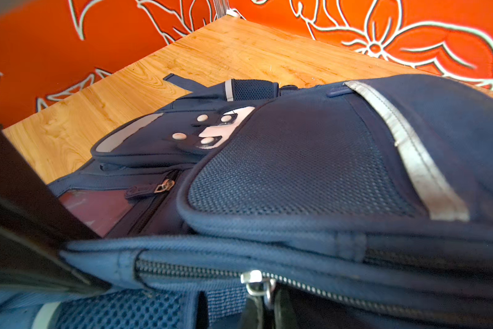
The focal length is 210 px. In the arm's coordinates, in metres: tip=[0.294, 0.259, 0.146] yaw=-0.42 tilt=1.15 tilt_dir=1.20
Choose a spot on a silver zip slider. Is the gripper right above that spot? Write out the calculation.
Silver zip slider: pixel (260, 286)
Where the gripper would land: (267, 289)
Error right in the image ≈ -0.001 m
Error up in the image ≈ -0.001 m
Image right, in the arm's axes = (cos(yaw), sin(yaw)) = (cos(-0.42), sin(-0.42)) = (0.913, -0.408)
Image up, in the arm's axes = (-sin(yaw), cos(yaw)) = (0.408, 0.913)
Move = error right · image right + error up · image up = -0.001 · (0.913, -0.408) + (-0.001) · (0.408, 0.913) = (-0.001, -0.001) m
New position = tip + move = (0.294, 0.259) + (-0.001, -0.001) = (0.293, 0.258) m
Distance to move = √((-0.001)² + (-0.001)²) = 0.001 m
Lined up (within 0.02 m)? 0.001 < 0.02, so yes
